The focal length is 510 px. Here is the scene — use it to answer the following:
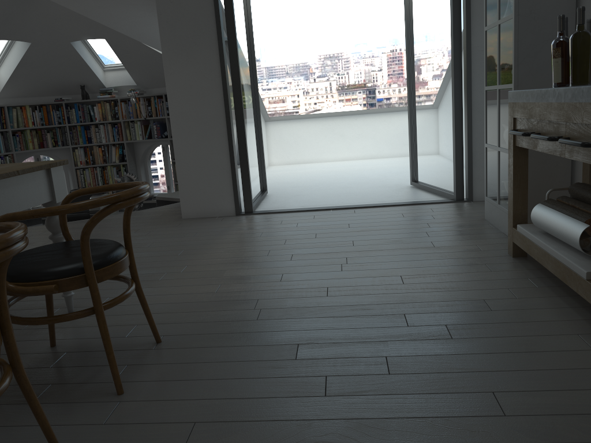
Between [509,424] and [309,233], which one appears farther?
[309,233]

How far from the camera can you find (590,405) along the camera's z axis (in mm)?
1576

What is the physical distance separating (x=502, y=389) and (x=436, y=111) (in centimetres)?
2116

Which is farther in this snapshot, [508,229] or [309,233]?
[309,233]

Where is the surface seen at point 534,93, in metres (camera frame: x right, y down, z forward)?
(1.18, -0.55, 2.52)

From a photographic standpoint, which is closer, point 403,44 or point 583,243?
point 583,243

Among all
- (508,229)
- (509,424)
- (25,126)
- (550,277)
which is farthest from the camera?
(25,126)

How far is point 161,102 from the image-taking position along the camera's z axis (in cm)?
881

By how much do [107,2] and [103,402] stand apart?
180 inches

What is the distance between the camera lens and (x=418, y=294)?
257 centimetres

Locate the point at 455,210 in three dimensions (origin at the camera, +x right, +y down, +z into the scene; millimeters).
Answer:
(1348, 39, 4321)

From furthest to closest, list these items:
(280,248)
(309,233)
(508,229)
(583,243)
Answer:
(309,233)
(280,248)
(508,229)
(583,243)

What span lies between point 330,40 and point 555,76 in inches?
752

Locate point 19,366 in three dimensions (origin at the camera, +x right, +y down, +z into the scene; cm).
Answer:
(-79, 46, 147)

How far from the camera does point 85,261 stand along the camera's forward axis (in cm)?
178

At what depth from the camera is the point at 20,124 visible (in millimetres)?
8586

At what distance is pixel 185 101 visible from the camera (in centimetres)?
467

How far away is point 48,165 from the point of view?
2446 mm

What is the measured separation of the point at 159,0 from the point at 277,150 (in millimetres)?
4308

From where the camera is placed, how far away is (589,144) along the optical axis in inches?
76.7

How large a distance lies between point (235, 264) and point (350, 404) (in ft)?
5.72

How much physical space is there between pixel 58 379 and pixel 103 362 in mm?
178

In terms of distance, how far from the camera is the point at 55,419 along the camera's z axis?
1734mm
